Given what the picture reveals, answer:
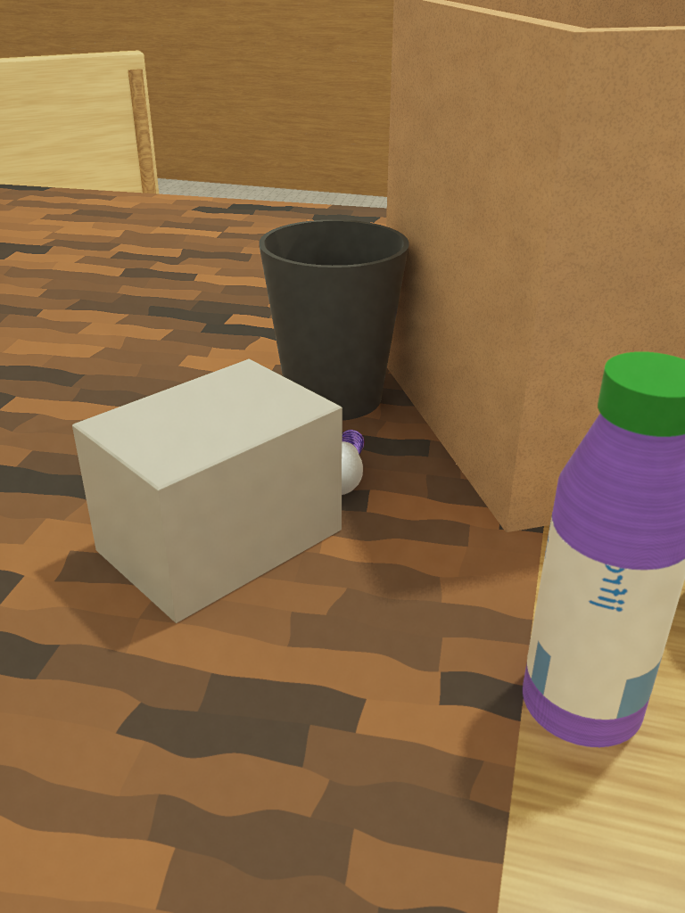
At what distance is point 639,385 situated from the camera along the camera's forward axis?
24.2cm

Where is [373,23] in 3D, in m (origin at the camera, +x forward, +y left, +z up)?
(3.500, -0.128, 1.807)

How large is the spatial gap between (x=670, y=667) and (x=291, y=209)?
2.191 feet

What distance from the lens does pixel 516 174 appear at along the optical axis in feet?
1.147

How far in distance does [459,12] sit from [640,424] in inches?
9.43

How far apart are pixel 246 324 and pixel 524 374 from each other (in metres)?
0.305

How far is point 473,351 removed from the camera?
0.420 metres

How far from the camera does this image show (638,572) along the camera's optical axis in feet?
0.853

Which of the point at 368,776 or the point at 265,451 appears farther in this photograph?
the point at 265,451

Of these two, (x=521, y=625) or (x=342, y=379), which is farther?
(x=342, y=379)

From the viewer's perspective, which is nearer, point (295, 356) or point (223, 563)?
point (223, 563)

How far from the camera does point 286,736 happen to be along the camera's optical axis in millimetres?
307

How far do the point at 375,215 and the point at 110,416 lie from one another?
567mm

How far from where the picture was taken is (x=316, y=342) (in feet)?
1.544

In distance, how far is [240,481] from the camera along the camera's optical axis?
34.9 centimetres

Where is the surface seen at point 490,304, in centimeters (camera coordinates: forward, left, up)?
(39.3, -6.9, 7.1)

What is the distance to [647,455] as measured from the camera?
9.72 inches
